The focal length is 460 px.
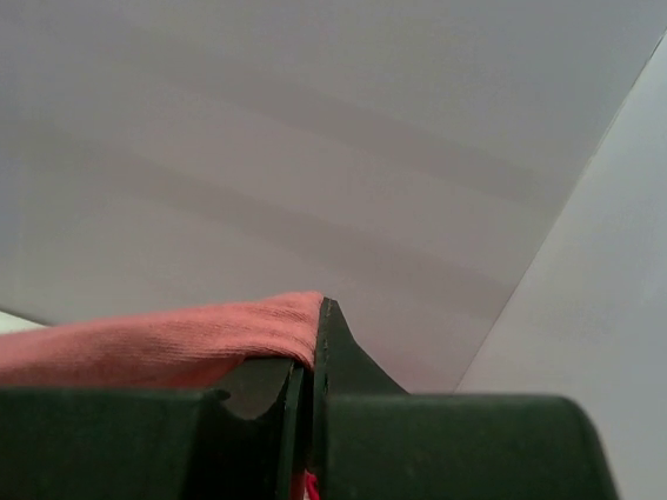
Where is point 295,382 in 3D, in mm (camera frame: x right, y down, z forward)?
(-7, 24, 82)

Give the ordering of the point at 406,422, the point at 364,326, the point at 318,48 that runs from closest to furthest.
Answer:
the point at 406,422
the point at 318,48
the point at 364,326

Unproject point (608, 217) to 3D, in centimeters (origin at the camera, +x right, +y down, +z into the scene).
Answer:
(34.7, -4.1, 57.3)

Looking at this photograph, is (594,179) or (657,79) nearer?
(657,79)

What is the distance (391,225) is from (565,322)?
283mm

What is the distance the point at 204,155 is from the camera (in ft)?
2.321

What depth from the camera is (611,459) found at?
1.437 feet

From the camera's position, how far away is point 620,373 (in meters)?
0.465

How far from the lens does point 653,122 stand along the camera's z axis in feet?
1.804

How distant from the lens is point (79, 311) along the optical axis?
33.57 inches

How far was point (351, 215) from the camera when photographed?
0.725 metres

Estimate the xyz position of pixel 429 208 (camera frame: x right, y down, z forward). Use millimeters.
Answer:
(148, -63, 707)

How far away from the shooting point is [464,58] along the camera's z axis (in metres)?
0.612

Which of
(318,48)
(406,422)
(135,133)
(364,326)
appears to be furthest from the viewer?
(364,326)

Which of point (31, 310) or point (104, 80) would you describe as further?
point (31, 310)

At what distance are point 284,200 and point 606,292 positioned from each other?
1.507ft

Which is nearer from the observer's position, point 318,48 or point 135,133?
point 318,48

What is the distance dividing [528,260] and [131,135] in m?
0.648

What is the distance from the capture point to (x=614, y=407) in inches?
17.99

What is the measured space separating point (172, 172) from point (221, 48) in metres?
0.203

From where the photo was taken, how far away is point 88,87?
0.680 m

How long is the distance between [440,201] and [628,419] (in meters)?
0.377

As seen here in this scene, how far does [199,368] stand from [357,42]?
0.599 meters
